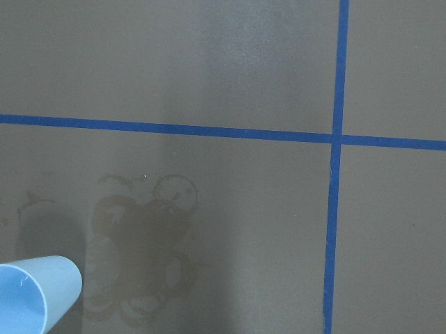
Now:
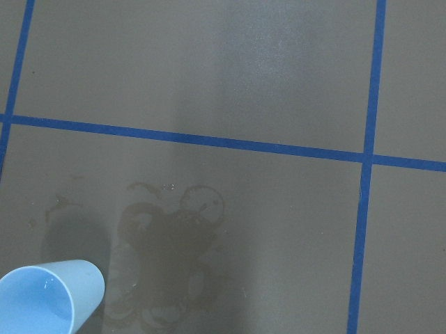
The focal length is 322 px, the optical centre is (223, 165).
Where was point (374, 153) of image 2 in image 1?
[343, 133]
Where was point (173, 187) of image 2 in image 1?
[145, 178]
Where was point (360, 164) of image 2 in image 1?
[330, 145]
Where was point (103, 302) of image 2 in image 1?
[81, 296]
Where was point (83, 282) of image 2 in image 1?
[57, 277]
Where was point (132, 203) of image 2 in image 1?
[105, 196]
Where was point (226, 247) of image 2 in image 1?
[201, 234]
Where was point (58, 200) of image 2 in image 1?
[29, 197]
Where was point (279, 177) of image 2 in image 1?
[250, 162]
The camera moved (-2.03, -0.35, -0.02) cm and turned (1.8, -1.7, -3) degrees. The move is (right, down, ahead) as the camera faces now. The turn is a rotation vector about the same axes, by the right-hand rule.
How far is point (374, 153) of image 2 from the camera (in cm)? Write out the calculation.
Match in image 1: (343, 133)
Lens distortion: small
Without the rotation = (343, 133) rotated by (-1.8, 1.7, 3) degrees = (355, 149)
Parallax in x = 355 − 374 = -19 px
Pixels from centre = 355 − 223 = 132 px
Depth = (focal length × move right − pixels from centre × move ahead) ÷ parallax = (322 × (-2.03) − 132 × (-0.02)) ÷ (-19) = (-653.66 − (-2.64)) ÷ (-19) = -651.02 ÷ (-19) = 34.3 cm
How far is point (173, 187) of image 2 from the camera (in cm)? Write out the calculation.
Match in image 1: (145, 178)
Lens distortion: small
Without the rotation = (145, 178) rotated by (-1.8, 1.7, 3) degrees = (154, 184)
Parallax in x = 154 − 173 = -19 px
Pixels from centre = 154 − 223 = -69 px
Depth = (focal length × move right − pixels from centre × move ahead) ÷ parallax = (322 × (-2.03) − (-69) × (-0.02)) ÷ (-19) = (-653.66 − 1.38) ÷ (-19) = -655.04 ÷ (-19) = 34.5 cm
